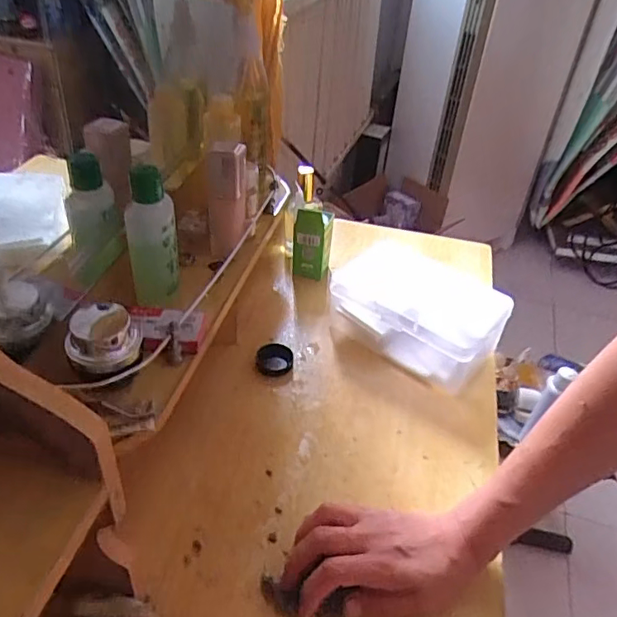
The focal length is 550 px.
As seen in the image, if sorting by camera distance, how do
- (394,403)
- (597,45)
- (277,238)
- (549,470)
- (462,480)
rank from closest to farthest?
(549,470) < (462,480) < (394,403) < (277,238) < (597,45)

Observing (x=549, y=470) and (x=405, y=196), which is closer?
(x=549, y=470)

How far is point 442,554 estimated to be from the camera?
0.394m

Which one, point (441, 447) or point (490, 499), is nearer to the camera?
point (490, 499)

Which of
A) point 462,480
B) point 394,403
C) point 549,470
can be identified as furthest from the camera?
point 394,403

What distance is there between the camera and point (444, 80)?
5.951 feet

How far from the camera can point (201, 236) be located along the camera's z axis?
0.570m

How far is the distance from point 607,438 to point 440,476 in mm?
164

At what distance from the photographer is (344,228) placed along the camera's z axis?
2.617ft

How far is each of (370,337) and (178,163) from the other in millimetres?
278

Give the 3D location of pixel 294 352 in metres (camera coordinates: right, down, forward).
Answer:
(-0.015, 0.048, 0.598)

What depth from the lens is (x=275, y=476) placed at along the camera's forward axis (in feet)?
1.589

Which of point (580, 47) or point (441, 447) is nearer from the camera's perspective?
point (441, 447)

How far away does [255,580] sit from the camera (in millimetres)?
410

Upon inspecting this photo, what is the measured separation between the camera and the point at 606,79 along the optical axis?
61.53 inches

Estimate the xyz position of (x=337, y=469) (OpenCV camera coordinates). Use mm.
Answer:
(26, 145, 497)

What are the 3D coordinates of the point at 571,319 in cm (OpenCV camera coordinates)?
(87.6, 3.7, 183.7)

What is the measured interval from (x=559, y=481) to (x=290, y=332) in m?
0.329

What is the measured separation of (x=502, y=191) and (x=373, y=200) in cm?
43.7

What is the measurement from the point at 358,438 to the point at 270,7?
1.929ft

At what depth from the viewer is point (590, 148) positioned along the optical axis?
68.44 inches

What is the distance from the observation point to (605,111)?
163.9 cm

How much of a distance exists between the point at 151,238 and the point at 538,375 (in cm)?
85.5
